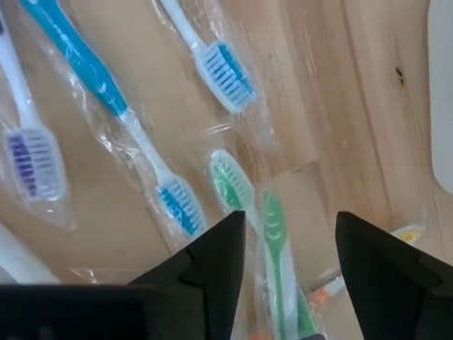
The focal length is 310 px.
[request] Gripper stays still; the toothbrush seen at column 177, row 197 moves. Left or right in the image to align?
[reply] right
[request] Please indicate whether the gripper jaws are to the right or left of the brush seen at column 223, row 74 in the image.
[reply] right
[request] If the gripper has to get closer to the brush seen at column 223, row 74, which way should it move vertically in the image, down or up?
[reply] up
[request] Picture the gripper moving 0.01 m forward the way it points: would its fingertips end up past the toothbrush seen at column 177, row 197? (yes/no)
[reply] no
